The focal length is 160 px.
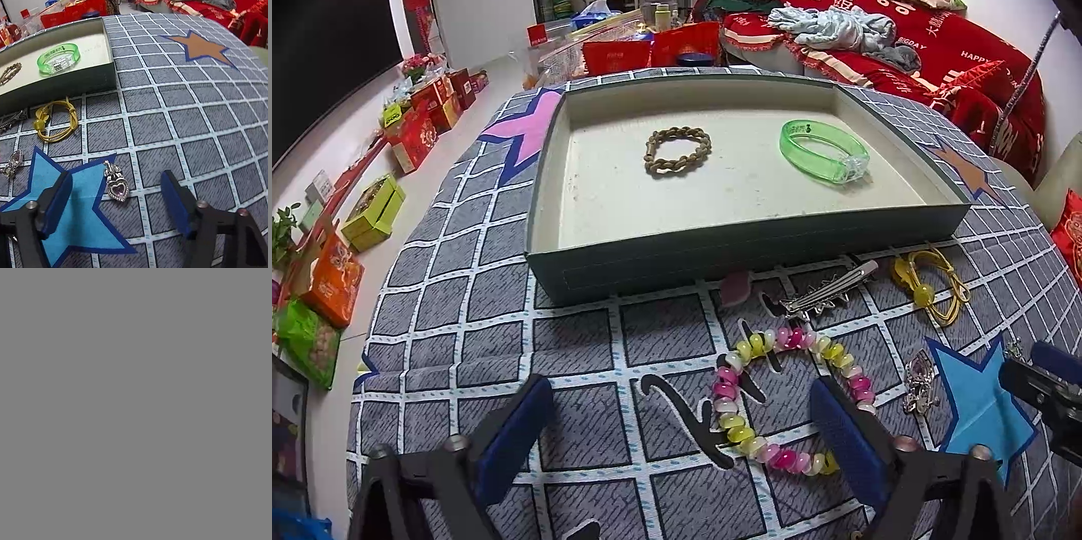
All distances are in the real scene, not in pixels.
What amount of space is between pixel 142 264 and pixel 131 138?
0.369 feet

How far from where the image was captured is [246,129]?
151 millimetres

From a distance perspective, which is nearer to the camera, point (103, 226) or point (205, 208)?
point (205, 208)

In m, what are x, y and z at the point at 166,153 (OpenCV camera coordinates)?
(0.029, 0.017, 0.139)

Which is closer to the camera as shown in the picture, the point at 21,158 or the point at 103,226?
the point at 103,226

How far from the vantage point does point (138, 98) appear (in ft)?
0.573

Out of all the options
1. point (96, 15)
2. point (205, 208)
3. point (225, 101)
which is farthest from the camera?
point (96, 15)

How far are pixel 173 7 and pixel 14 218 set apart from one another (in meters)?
1.623

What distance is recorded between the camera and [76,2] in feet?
2.332

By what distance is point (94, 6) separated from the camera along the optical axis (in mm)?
591

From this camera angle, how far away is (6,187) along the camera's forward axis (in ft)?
0.382

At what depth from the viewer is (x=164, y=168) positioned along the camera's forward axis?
0.132 metres

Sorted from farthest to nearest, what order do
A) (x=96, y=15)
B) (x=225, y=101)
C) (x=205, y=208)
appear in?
(x=96, y=15) > (x=225, y=101) > (x=205, y=208)

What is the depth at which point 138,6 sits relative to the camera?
2.090 meters

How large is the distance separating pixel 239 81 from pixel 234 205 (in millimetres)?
188

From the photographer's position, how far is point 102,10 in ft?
2.039

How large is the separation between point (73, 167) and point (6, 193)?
0.084 meters

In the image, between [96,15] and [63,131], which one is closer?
[63,131]

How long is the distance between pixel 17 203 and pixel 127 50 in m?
0.264

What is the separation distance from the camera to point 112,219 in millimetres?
109

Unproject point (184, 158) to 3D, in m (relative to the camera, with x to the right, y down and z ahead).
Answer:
(0.046, 0.022, 0.136)

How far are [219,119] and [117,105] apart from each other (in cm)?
11.7

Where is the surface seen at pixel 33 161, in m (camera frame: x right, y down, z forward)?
(-0.101, 0.028, 0.134)
